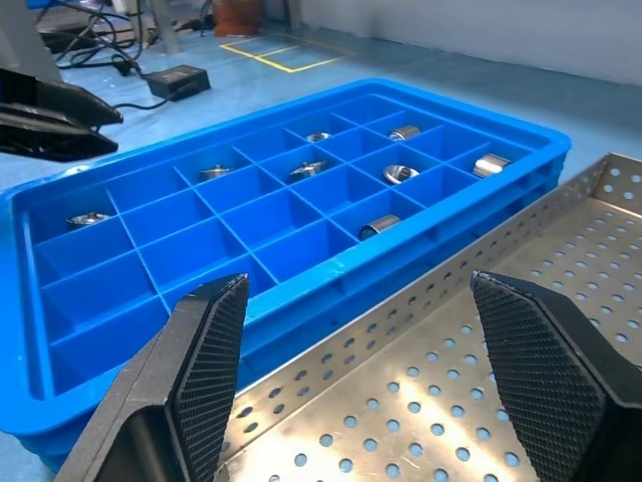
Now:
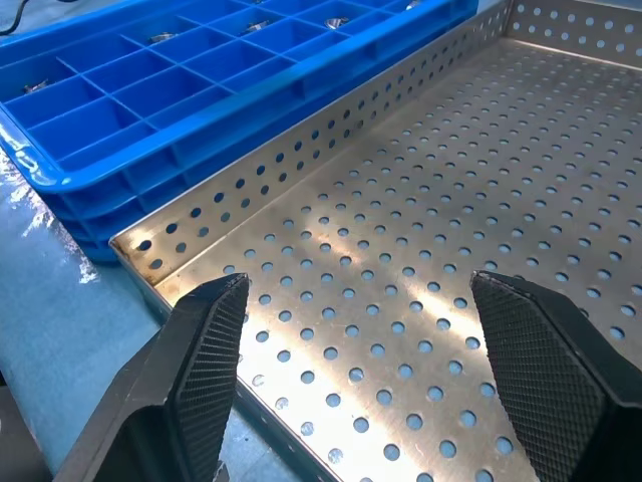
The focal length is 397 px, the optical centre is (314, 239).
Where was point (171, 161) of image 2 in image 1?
hidden
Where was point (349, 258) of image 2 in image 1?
out of view
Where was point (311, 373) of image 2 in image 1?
out of view
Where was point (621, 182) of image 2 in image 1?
out of view
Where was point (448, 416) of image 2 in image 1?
out of view
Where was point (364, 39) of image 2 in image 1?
[423, 224]
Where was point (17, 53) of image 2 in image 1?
[68, 188]
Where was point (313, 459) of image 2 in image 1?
out of view
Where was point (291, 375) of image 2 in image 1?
out of view
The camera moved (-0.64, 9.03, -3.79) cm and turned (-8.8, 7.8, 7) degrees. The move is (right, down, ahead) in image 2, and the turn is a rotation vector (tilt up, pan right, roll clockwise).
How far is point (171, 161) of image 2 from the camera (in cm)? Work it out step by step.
Match in image 1: hidden, so can't triangulate
Depth ≈ 21.7 cm
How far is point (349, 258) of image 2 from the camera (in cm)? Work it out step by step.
Match in image 1: out of view, so can't triangulate
Depth ≈ 22.9 cm
